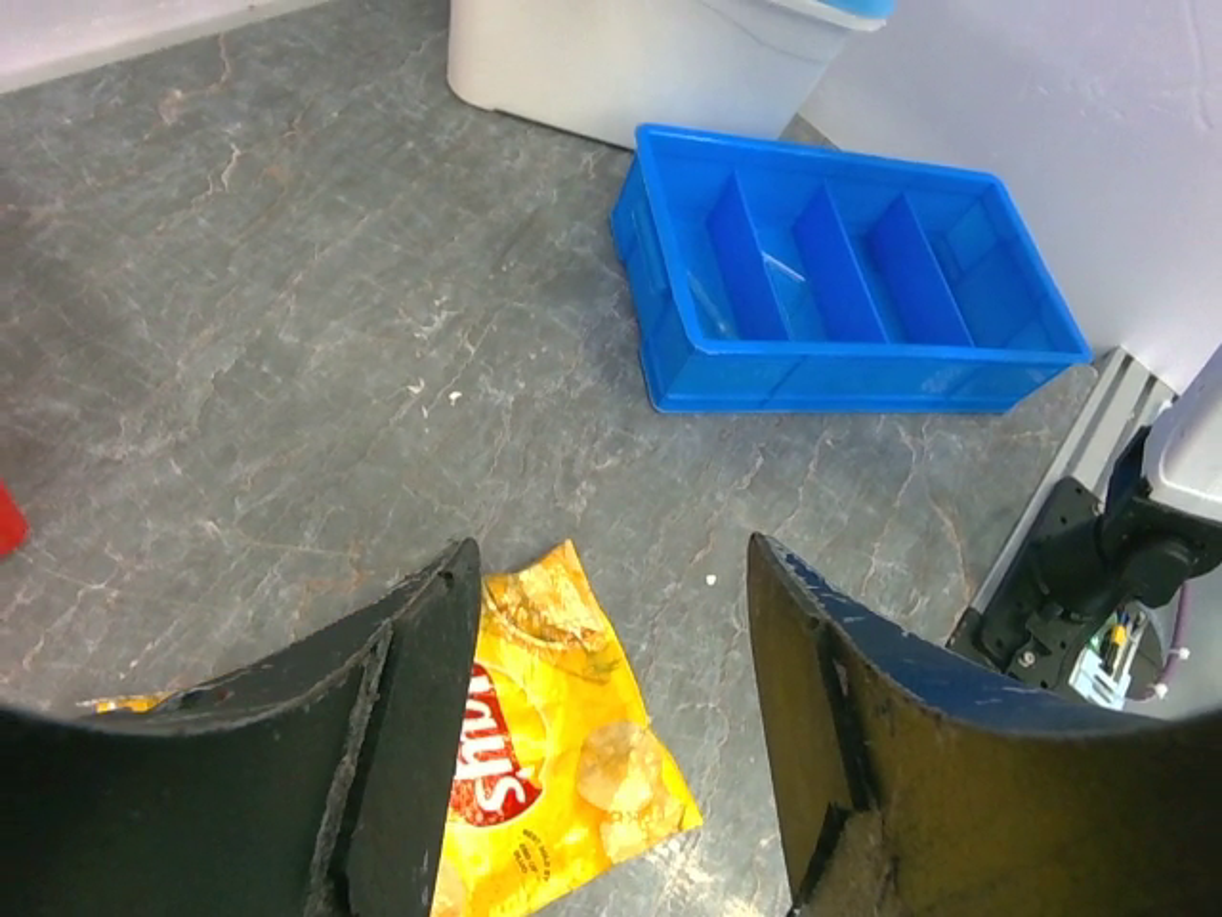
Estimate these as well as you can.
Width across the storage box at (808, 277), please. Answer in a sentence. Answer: The storage box at (808, 277) has a width of 20.7 cm.
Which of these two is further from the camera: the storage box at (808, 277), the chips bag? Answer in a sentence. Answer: Of the storage box at (808, 277) and the chips bag, the camera is farther from the storage box.
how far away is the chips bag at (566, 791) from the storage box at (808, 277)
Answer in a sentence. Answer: The storage box at (808, 277) and the chips bag at (566, 791) are 44.7 cm apart.
